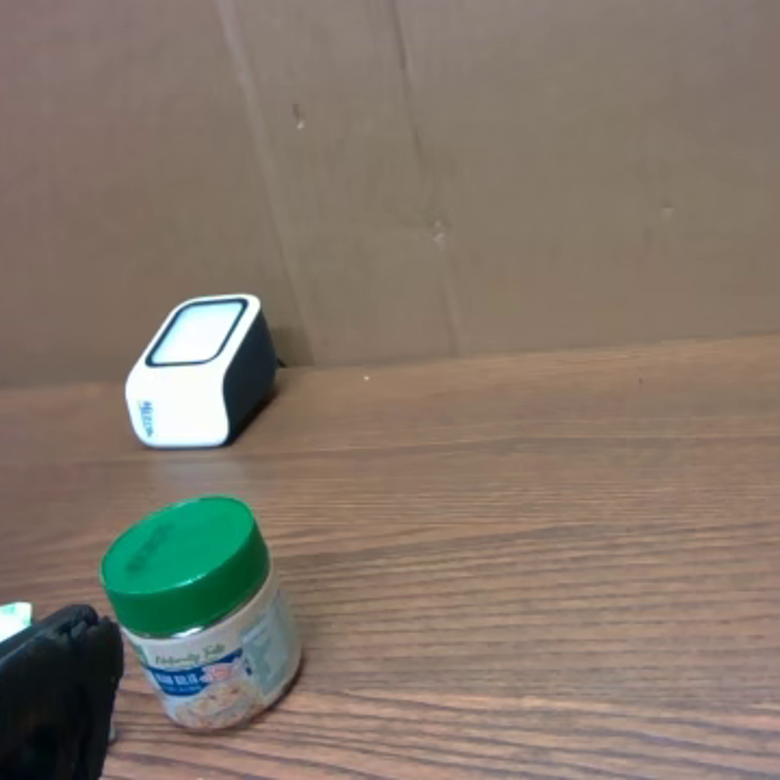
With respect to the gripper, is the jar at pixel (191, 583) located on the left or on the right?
Left.
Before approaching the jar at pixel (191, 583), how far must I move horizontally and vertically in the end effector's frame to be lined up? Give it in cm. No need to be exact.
12 cm to the left, then 12 cm down.
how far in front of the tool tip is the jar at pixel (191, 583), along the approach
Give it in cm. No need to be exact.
Around 15 cm.
